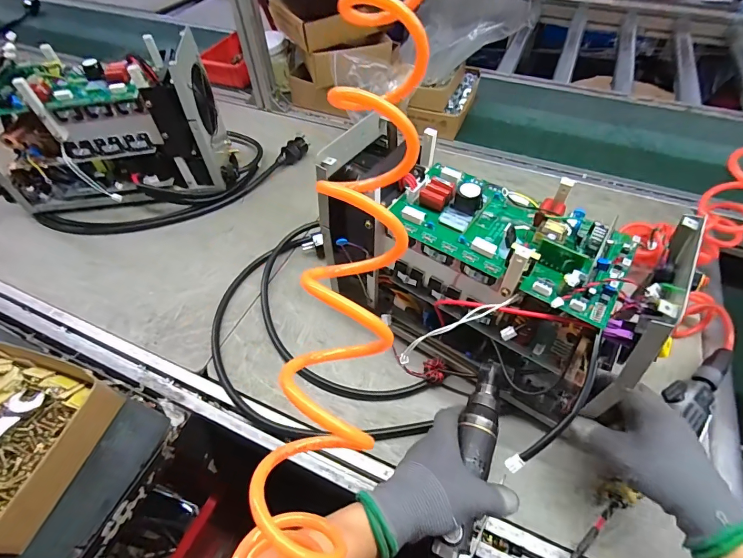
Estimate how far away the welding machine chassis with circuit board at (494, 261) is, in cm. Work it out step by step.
Opposite edges: (317, 177), (662, 341)
Real size ≈ 44.3 cm
Size in pixels = sqrt((662 - 317)^2 + (341 - 177)^2) = 382 px
Focal length ≈ 390 px
Depth = focal length * real size / size in pixels = 390 * 44.3 / 382 = 45.2 cm
